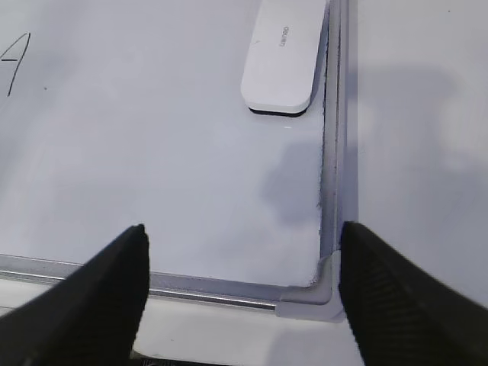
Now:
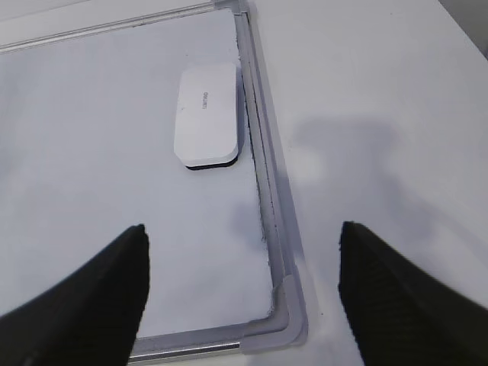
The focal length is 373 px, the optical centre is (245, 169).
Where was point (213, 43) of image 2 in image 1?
out of view
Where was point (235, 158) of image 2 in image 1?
[304, 110]
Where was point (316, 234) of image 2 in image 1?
[378, 212]
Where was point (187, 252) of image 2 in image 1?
[237, 200]
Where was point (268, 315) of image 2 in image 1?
[309, 284]
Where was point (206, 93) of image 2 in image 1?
[287, 28]
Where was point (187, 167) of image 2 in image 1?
[251, 109]
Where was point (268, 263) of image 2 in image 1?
[319, 232]
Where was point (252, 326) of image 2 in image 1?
[291, 292]
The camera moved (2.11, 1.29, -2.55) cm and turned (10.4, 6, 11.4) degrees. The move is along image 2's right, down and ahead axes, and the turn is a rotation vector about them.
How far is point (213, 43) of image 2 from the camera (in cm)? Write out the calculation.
Same point in image 1: out of view, so can't triangulate
Depth by eye ≈ 46.9 cm
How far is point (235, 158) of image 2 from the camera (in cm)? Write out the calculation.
Same point in image 1: (304, 110)
Lens distortion: small
With the camera's turn undone = (304, 110) rotated by (-10.4, -6, -11.4) degrees = (258, 172)
Shift in x = 258 - 235 = 23 px
Pixels from centre = 258 - 245 = 13 px
Depth = (focal length × move right - pixels from centre × move ahead) / shift = (373 × 2.11 - 13 × (-2.55)) / 23 = (787.03 - (-33.15)) / 23 = 820.18 / 23 = 35.7 cm
